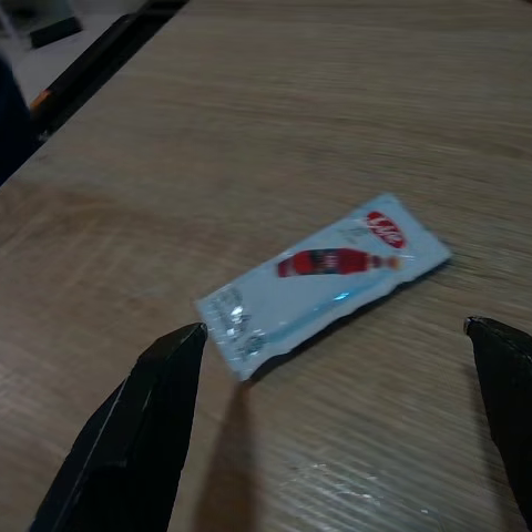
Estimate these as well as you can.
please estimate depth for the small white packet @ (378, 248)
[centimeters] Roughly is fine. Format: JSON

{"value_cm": 15}

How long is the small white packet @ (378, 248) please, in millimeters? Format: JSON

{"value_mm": 79}

